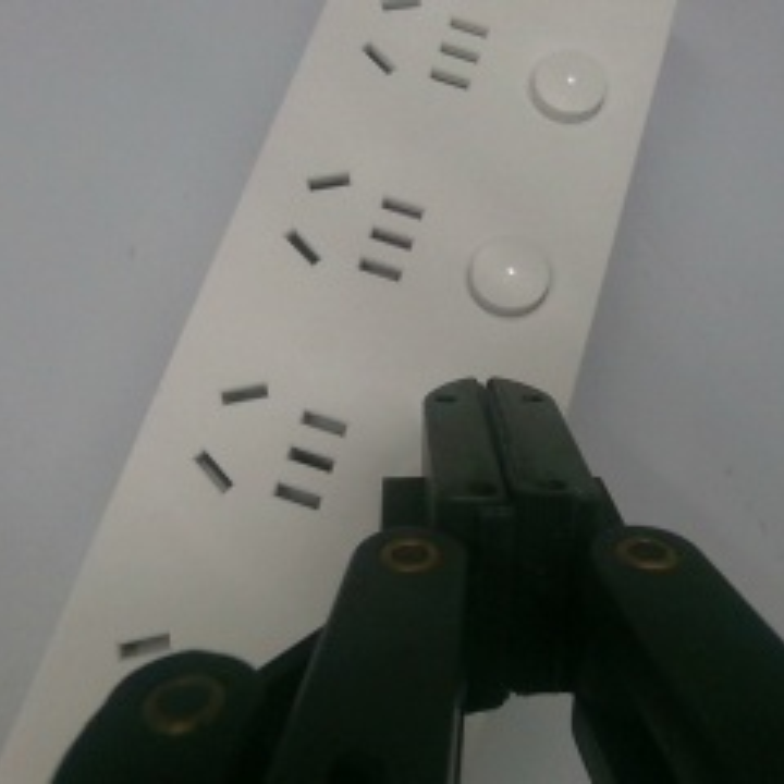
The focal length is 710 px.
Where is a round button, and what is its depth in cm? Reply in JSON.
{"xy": [566, 76], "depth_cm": 14.2}
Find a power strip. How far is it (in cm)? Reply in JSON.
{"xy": [406, 272], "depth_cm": 13.1}
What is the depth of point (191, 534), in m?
0.116
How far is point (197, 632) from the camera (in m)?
0.113
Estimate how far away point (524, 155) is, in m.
0.139
